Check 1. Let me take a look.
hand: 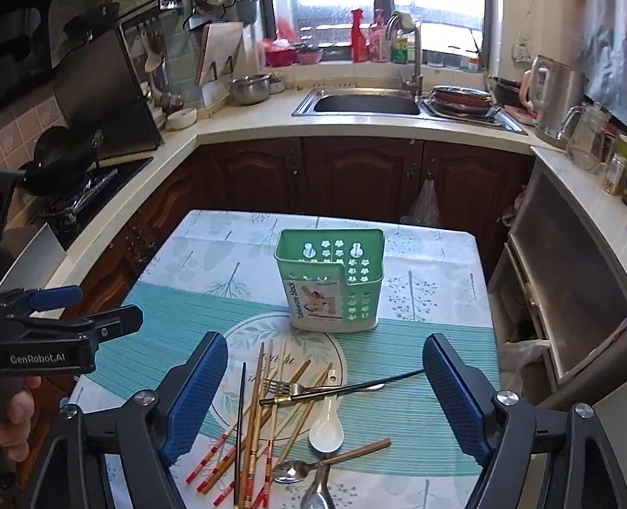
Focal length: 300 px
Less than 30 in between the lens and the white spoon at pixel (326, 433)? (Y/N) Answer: Y.
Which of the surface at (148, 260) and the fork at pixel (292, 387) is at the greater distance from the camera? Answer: The surface at (148, 260).
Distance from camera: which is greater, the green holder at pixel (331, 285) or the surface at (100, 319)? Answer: The green holder at pixel (331, 285).
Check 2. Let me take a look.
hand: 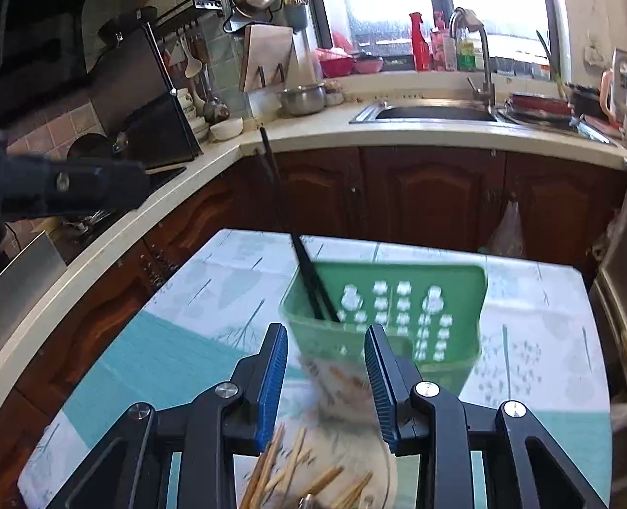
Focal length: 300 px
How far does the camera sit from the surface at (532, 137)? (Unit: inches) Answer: 19.2 in.
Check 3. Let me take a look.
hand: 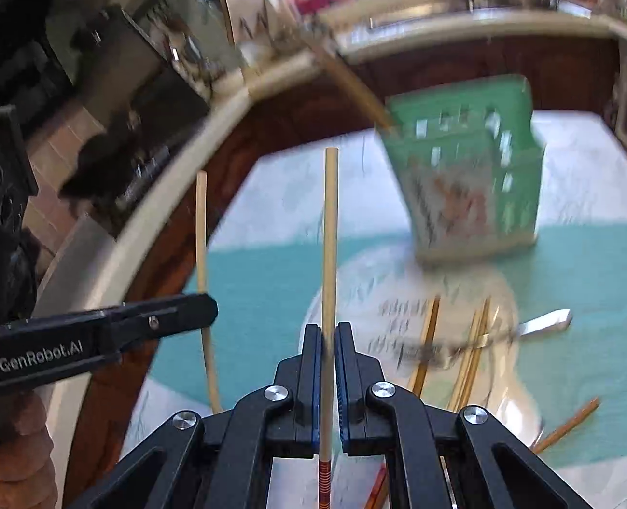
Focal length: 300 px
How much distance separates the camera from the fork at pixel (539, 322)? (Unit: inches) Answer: 8.4 in.
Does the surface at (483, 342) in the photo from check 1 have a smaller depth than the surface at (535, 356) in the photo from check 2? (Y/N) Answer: N.
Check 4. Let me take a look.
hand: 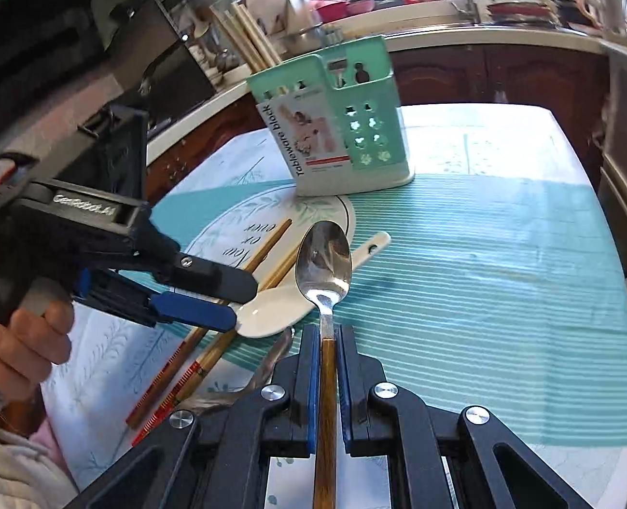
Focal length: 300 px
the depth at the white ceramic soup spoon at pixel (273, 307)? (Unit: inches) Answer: 8.3 in.
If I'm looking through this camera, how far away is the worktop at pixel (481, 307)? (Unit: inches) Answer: 6.2 in.
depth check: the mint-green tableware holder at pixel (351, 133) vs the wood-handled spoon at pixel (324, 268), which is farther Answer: The mint-green tableware holder.
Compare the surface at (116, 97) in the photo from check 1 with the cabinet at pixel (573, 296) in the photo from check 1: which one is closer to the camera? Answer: The cabinet at pixel (573, 296) in the photo from check 1.
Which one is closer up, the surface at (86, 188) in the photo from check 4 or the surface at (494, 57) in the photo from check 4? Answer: The surface at (86, 188) in the photo from check 4.
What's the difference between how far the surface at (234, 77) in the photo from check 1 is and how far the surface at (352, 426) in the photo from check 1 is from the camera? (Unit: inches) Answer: 30.6 in.
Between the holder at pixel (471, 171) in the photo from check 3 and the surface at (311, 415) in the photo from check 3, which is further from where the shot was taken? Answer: The holder at pixel (471, 171) in the photo from check 3.
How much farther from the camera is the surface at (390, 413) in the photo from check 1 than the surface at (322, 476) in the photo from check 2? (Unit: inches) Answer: 4.7 in.
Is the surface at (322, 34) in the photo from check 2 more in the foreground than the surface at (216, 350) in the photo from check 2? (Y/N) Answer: N.
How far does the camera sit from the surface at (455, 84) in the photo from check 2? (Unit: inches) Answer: 35.3 in.
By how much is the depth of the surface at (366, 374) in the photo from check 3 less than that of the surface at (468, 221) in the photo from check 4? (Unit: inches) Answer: 4.8 in.
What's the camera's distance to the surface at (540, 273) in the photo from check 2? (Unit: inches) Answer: 13.3 in.
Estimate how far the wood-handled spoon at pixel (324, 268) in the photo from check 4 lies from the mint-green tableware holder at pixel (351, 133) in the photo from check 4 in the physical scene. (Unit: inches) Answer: 6.3 in.
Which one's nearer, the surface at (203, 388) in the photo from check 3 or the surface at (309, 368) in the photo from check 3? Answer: The surface at (309, 368) in the photo from check 3.
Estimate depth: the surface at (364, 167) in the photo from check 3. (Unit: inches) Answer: 18.5 in.
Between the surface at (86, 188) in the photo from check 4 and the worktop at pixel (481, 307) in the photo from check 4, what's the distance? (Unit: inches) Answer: 8.7 in.
